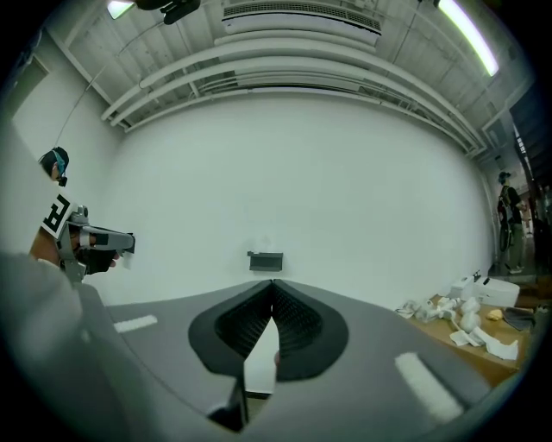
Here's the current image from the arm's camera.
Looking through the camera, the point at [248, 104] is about 105.2 cm away.
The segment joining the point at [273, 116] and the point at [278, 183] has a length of 70.1 cm.
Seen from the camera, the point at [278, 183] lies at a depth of 82.7 cm.
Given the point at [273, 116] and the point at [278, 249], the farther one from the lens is the point at [273, 116].
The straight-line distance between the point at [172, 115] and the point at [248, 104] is 106.1 cm.
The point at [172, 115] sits 113.1 cm from the camera.
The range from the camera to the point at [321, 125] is 94.0 cm.
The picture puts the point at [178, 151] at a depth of 95.5 cm.
